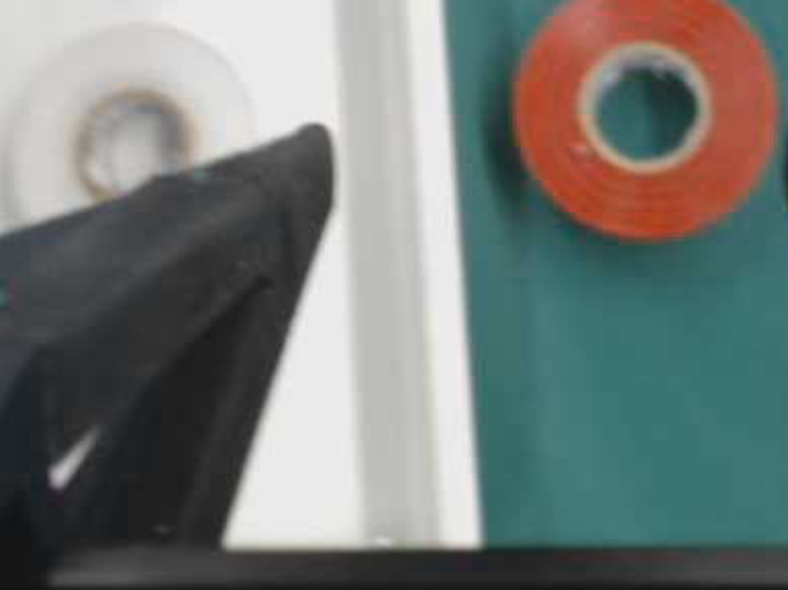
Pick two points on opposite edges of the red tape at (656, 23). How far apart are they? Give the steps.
Physical size: about 7.4 cm
Opposite edges: (528, 49), (763, 166)
Apparent size = sqrt((763 - 528)^2 + (166 - 49)^2) = 263 px
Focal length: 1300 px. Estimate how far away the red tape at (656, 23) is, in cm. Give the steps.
Depth = focal length * physical size / apparent size = 1300 * 7.4 / 263 = 36.6 cm
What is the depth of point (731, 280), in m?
0.374
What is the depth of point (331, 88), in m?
0.397
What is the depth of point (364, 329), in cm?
38.4
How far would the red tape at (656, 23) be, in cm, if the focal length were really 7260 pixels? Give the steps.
Depth = focal length * physical size / apparent size = 7260 * 7.4 / 263 = 204.3 cm
